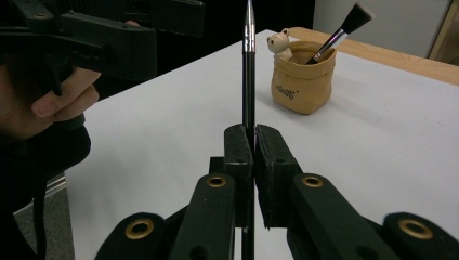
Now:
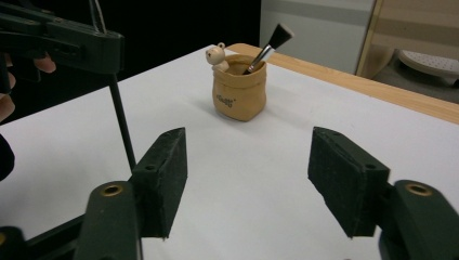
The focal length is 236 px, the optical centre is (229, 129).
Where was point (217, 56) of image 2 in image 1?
[280, 44]
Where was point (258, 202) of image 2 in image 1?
hidden
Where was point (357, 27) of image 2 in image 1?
[438, 2]
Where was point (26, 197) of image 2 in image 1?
[97, 180]
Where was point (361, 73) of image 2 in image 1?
[435, 56]
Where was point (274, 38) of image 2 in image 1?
[348, 21]
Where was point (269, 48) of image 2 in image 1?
[341, 33]
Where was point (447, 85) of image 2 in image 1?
out of view
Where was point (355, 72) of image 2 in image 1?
[428, 56]
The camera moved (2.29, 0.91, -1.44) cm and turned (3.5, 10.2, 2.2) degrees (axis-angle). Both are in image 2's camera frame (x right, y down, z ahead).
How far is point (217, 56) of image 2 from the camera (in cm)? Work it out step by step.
In image 1: (280, 44)
Lens distortion: small
Without the rotation = (280, 44) rotated by (-3.5, -10.2, -2.2) degrees = (234, 61)
Shift in x = 234 - 217 = 17 px
Pixels from centre = 234 - 229 = 5 px
Depth = (focal length × move right - pixels from centre × move ahead) / shift = (236 × 2.29 - 5 × (-1.44)) / 17 = (540.44 - (-7.2)) / 17 = 547.64 / 17 = 32.2 cm
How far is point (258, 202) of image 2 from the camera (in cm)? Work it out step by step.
In image 1: hidden, so can't triangulate
Depth by eye ≈ 24.8 cm
